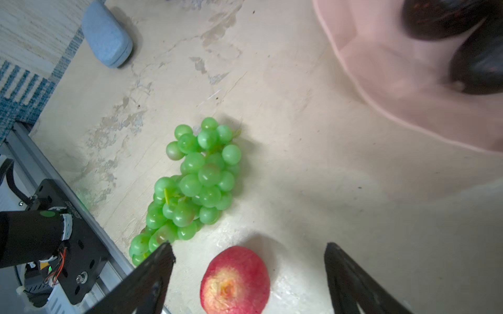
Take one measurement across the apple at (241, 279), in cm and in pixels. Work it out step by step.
Physical size ≈ 5.4 cm
Edge pixels: (202, 279), (269, 279)
Size in the image = 269 − 202 = 67 px
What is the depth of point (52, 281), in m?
0.238
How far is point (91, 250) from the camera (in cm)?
23.2
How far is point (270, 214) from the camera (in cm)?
18.0
